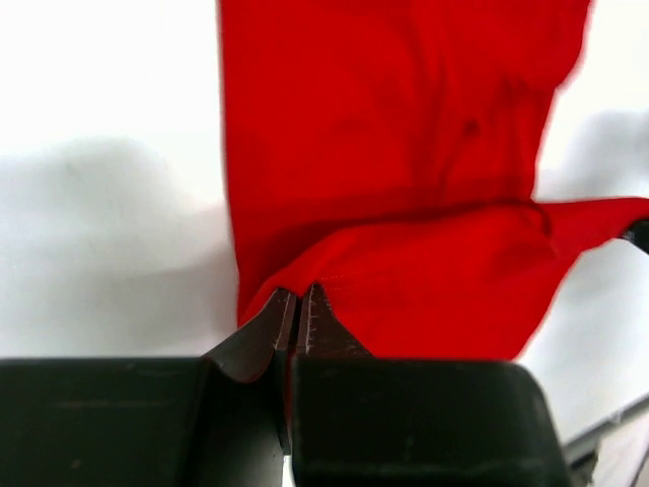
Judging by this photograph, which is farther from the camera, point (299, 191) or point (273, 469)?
point (299, 191)

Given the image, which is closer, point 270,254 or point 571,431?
point 270,254

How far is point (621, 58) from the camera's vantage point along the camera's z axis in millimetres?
280

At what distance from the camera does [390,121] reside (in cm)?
20.8

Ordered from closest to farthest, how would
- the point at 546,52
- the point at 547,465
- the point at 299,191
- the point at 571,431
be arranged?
the point at 547,465 < the point at 299,191 < the point at 546,52 < the point at 571,431

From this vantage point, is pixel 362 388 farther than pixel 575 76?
No

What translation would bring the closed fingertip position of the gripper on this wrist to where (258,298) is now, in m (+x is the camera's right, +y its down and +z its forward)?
(-0.024, 0.009, 0.050)

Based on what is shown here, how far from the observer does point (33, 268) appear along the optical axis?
0.506 feet

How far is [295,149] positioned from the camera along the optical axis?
189 millimetres

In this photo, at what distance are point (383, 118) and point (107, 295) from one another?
15.7cm

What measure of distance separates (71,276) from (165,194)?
51mm

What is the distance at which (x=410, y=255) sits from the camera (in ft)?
0.76

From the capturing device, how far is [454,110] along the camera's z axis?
8.78 inches

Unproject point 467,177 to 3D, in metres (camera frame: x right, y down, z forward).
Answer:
(0.093, -0.043, 0.244)

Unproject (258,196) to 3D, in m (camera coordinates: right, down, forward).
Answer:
(-0.028, -0.024, 0.188)

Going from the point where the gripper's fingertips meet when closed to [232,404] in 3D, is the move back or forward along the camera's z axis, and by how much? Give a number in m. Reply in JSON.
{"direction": "back", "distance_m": 0.103}

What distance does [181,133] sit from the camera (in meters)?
0.16

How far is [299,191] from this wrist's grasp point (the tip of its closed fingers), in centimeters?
6.5

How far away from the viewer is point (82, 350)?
0.570ft

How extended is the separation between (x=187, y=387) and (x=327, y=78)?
0.574ft

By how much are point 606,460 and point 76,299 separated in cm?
73.9

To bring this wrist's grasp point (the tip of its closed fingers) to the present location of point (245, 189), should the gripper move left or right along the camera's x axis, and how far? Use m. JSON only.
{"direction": "left", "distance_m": 0.027}

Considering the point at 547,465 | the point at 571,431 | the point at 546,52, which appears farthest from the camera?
the point at 571,431

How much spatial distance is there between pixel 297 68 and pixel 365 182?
0.222 ft

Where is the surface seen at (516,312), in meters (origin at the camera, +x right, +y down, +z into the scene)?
(0.160, 0.053, 0.317)

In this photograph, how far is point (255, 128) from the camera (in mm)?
176

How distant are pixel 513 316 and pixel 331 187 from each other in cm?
20.6
